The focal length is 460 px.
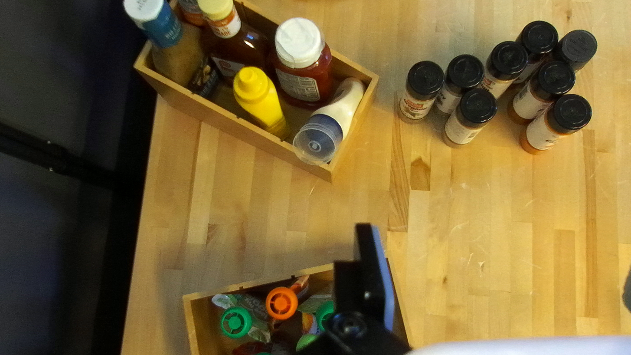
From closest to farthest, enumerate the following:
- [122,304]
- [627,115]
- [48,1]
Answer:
[627,115] < [48,1] < [122,304]

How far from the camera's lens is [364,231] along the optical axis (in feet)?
0.459

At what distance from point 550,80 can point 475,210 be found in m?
0.187

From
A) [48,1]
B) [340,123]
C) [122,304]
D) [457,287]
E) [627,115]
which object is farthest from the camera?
[122,304]

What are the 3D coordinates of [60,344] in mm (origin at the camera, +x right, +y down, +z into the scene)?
(-409, 268, 717)

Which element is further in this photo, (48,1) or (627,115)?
(48,1)

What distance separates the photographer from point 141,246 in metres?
0.645

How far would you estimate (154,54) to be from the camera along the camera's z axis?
55.1 centimetres

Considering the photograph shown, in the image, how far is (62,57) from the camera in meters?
0.732

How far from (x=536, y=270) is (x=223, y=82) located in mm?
501

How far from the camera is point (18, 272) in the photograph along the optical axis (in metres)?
0.634

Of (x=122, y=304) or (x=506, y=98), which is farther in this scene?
(x=122, y=304)

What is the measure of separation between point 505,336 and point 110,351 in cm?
64.4

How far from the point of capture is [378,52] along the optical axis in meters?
0.692

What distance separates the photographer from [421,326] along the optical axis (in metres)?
0.597

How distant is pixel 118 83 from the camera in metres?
0.881

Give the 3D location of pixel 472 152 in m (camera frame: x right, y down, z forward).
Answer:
(0.222, -0.035, 0.649)

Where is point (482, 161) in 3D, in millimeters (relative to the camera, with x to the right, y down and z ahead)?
(235, -22, 645)

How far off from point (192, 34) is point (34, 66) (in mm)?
279

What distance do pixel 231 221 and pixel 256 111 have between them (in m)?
0.176

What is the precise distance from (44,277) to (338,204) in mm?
457

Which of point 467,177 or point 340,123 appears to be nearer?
point 340,123

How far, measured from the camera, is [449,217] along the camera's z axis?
629mm
